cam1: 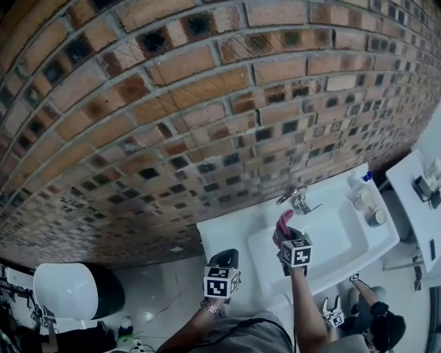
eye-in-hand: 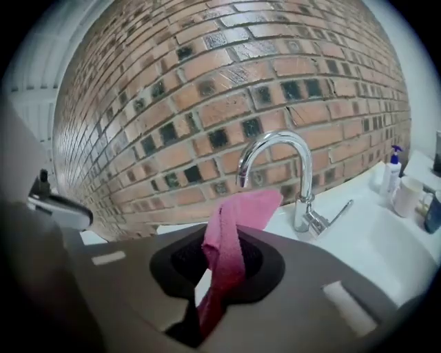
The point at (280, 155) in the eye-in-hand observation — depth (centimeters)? I'd say 22.5cm.
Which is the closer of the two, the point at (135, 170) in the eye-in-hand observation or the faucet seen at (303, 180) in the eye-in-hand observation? Pretty sure it's the faucet seen at (303, 180) in the eye-in-hand observation.
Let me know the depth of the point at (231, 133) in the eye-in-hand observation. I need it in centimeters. The depth is 22.1cm.
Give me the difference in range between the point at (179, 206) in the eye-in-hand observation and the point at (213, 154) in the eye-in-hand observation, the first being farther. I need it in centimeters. The point at (179, 206) in the eye-in-hand observation sits 7.5cm further back.
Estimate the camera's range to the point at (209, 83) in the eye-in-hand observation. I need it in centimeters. 18.3cm, roughly.
